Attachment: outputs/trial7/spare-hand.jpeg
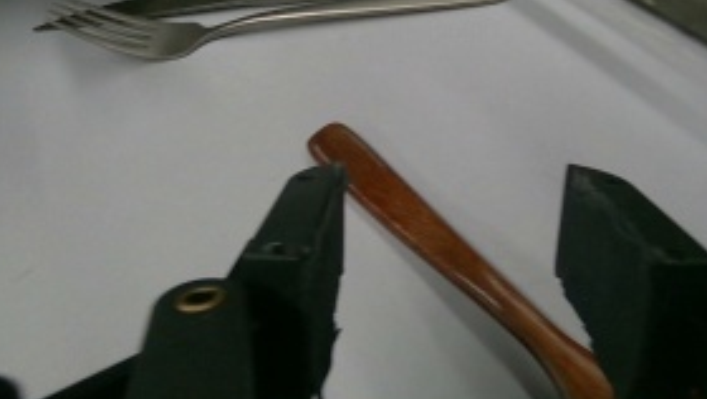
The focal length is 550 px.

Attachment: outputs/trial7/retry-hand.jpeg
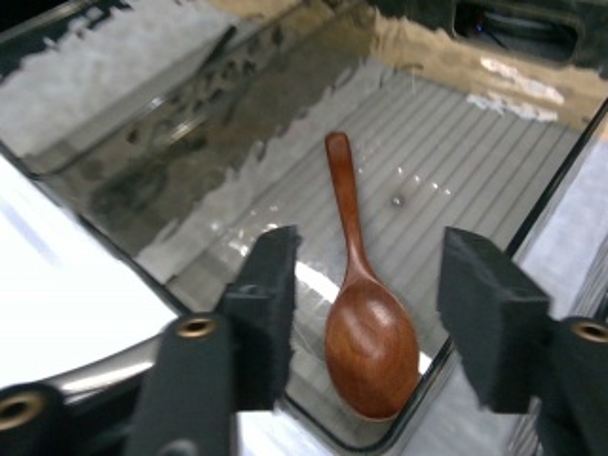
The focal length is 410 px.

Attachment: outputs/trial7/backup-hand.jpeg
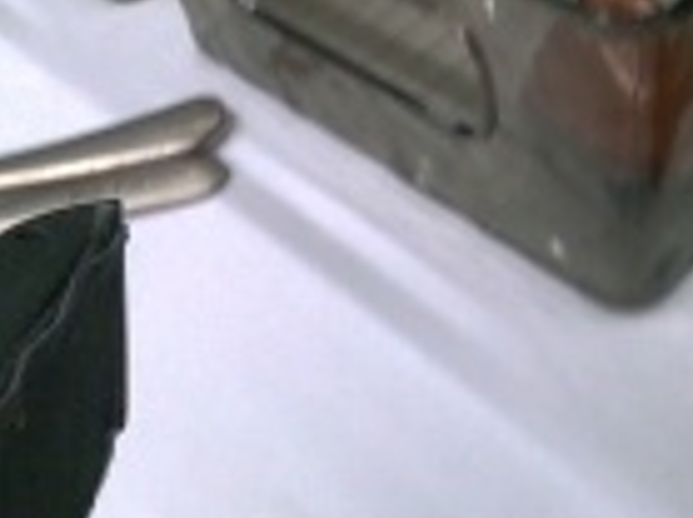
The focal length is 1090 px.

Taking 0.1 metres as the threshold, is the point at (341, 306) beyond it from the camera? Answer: Yes.
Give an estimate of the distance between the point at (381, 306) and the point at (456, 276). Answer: Around 0.017 metres.
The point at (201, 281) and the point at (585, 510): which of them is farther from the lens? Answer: The point at (201, 281) is farther.
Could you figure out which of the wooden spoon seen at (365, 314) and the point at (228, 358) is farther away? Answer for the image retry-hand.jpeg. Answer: the wooden spoon seen at (365, 314)
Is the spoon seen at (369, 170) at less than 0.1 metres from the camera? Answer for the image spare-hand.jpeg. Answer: No.
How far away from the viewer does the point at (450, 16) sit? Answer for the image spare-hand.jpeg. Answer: Close to 0.211 metres.
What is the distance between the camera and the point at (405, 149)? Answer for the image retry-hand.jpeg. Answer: Maybe 0.270 metres.
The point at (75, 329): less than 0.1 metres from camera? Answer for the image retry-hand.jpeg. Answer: No.
